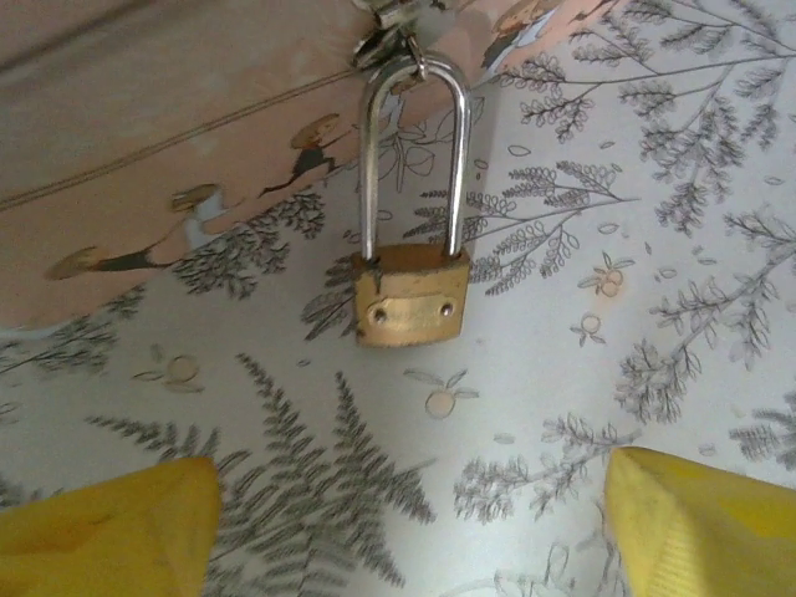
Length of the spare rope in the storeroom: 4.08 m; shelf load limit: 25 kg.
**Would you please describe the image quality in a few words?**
Slightly soft and grainy

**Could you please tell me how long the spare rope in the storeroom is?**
The spare rope in the storeroom is 4.08 m long.

**Looking at the image, does the spot @ (149,149) sit to the right of the end effector? Yes or no?**
No.

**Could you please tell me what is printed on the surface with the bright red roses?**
The surface isn't printed with bright red roses, but with dark leafy sprigs and small round fruits on a pale background.

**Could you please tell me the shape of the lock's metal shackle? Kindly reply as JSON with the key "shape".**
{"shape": "U-shaped"}

